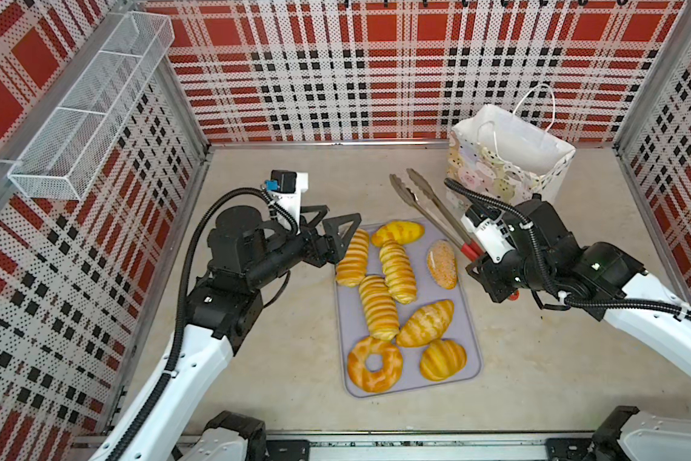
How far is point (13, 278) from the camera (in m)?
0.660
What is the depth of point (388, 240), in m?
1.000
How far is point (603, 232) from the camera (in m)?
1.059
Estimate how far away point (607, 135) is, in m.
1.249
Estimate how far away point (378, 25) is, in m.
1.000
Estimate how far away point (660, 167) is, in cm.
111.2
